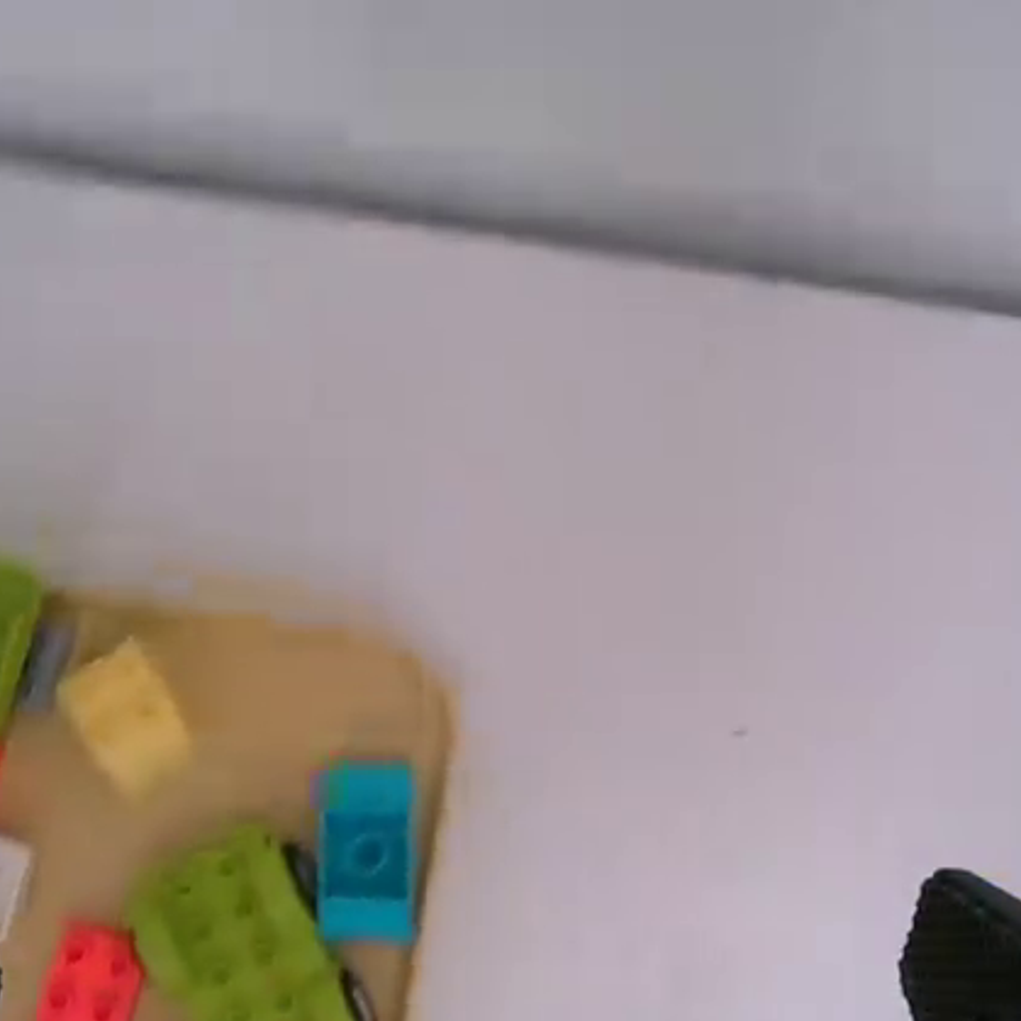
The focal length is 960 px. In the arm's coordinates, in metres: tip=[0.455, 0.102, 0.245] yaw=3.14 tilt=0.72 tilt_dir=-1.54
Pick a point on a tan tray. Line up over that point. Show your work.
Tan tray: at (288, 690)
Where the gripper would land: (473, 867)
Error right in the picture ≈ -0.069 m
Error up in the picture ≈ 0.066 m
Picture right, in the arm's axes = (cos(yaw), sin(yaw)) = (cos(3.14), sin(3.14)) = (-1.000, 0.002)
Picture up, in the arm's axes = (-sin(yaw), cos(yaw)) = (-0.002, -1.000)
Move = error right × picture right + error up × picture up = -0.069 × (-1.000, 0.002) + 0.066 × (-0.002, -1.000) = (0.069, -0.066) m
Target = tip + move = (0.455, 0.102) + (0.069, -0.066) = (0.524, 0.036) m
Distance to move = √(0.069² + (-0.066)²) = 0.095 m
Lined up before moving (within 0.02 m)? 0.095 ≥ 0.02, so no
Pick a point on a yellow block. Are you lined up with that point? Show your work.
Yellow block: at (120, 707)
Where the gripper would land: (473, 867)
Error right in the picture ≈ -0.125 m
Error up in the picture ≈ 0.057 m
Picture right, in the arm's axes = (cos(yaw), sin(yaw)) = (cos(3.14), sin(3.14)) = (-1.000, 0.002)
Picture up, in the arm's axes = (-sin(yaw), cos(yaw)) = (-0.002, -1.000)
Move = error right × picture right + error up × picture up = -0.125 × (-1.000, 0.002) + 0.057 × (-0.002, -1.000) = (0.125, -0.057) m
Target = tip + move = (0.455, 0.102) + (0.125, -0.057) = (0.580, 0.045) m
Distance to move = √(0.125² + (-0.057)²) = 0.137 m
Lined up (within 0.02 m)? 0.137 ≥ 0.02, so no
